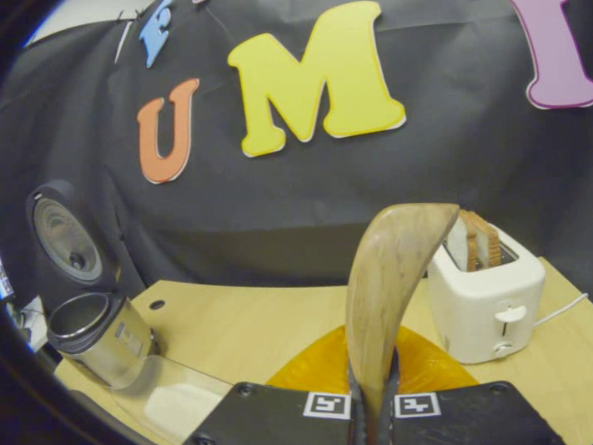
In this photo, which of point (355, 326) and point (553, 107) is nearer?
point (355, 326)

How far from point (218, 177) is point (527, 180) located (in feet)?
2.162

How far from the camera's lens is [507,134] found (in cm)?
31.9

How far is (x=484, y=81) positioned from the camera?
300 mm

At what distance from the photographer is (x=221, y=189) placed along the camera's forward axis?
2.143 ft

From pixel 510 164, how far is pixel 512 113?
3.99 inches

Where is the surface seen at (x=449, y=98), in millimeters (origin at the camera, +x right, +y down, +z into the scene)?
(230, -231, 346)

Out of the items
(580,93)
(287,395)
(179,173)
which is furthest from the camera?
(179,173)

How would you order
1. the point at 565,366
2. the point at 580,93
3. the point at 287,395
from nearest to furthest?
the point at 287,395 → the point at 565,366 → the point at 580,93

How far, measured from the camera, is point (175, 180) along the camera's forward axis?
2.410ft

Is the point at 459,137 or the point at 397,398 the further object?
the point at 459,137

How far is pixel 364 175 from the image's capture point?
473 millimetres

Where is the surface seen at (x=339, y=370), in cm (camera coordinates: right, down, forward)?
(1.3, 6.4, 9.1)

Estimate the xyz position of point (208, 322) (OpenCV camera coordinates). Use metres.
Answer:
(-0.219, 0.256, 0.578)

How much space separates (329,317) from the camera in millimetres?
498

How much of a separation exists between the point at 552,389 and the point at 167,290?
3.302 ft

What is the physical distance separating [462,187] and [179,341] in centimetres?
66.9

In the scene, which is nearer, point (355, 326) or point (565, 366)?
point (355, 326)

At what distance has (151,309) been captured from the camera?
70.5cm

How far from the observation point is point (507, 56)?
258mm

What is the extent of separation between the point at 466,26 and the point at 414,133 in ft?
0.820

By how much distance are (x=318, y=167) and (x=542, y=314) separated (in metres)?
0.502

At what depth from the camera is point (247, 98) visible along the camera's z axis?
54.7 cm
